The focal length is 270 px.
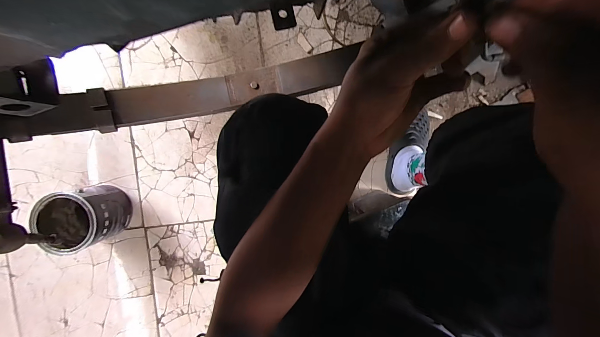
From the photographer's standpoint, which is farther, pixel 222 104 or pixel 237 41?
pixel 237 41

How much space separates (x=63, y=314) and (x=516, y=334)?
1.022 metres

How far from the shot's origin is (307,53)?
77.5 centimetres

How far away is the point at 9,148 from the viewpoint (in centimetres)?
63.8

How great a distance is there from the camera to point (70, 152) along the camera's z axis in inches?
28.78

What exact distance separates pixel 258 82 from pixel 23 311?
2.845ft

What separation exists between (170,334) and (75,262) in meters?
0.327

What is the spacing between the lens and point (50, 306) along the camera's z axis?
0.737 meters

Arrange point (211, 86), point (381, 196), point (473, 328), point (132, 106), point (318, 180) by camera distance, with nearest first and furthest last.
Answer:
1. point (318, 180)
2. point (473, 328)
3. point (132, 106)
4. point (211, 86)
5. point (381, 196)

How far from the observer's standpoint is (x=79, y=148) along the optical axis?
755 millimetres

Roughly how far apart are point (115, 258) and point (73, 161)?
0.969 ft

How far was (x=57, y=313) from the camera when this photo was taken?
73.9 centimetres

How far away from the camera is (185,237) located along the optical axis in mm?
783

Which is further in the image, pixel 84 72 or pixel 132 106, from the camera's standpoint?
pixel 84 72

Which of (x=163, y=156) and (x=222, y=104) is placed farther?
(x=163, y=156)

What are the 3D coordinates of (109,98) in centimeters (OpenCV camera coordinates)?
(-32.1, -11.8, 45.6)

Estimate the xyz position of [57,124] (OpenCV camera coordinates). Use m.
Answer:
(-0.399, -0.072, 0.445)

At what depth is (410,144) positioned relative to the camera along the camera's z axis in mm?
707

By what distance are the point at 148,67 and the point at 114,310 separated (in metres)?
0.691

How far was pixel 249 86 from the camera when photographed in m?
0.525

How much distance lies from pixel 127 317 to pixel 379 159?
2.779 feet

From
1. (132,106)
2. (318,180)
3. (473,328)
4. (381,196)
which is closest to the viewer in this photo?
(318,180)

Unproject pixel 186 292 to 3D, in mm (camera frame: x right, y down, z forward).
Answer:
(-327, 359, 777)
